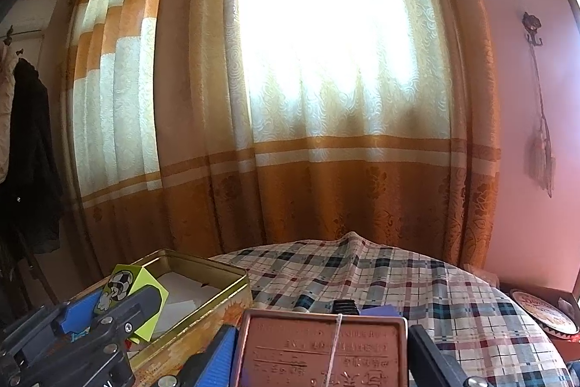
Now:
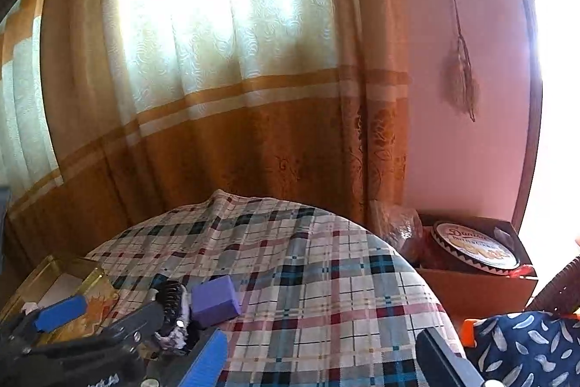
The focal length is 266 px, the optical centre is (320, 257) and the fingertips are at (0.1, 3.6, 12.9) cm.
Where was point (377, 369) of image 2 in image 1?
[519, 377]
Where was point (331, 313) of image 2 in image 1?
[479, 340]
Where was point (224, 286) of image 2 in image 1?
[392, 312]
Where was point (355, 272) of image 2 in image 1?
[490, 313]
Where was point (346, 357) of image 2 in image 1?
[497, 369]
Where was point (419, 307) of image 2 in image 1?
[537, 339]
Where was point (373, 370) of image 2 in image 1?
[516, 377]
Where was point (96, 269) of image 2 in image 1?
[244, 278]
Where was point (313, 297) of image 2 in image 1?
[463, 329]
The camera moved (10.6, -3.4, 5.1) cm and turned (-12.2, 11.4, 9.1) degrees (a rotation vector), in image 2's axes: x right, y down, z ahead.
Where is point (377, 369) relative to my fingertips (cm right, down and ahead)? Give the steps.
Same point in image 1: (519, 377)
Lens distortion: too large to triangulate
Depth by eye: about 15.4 cm
Right of the camera: about 3.6 cm
Down from the camera: about 7.0 cm
From the fingertips = (right, down, depth) - fingertips = (3.6, 7.0, 15.4) - (0.1, 3.6, 12.9) = (3.5, 3.4, 2.5) cm
Between the fingers? no
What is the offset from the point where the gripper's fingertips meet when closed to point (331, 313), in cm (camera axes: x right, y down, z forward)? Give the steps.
Same point in image 1: (479, 340)
Lens distortion: too large to triangulate
Depth by eye: about 19.8 cm
Right of the camera = (x - centre x) * depth / focal length = (331 - 320) * 19.8 / 266 = 0.8 cm
Down from the camera = (y - centre y) * depth / focal length = (313 - 257) * 19.8 / 266 = 4.2 cm
From the fingertips = (right, down, depth) - fingertips = (0.8, 4.2, 19.8) - (0.1, 3.6, 12.9) = (0.7, 0.6, 6.9) cm
Between the fingers? no
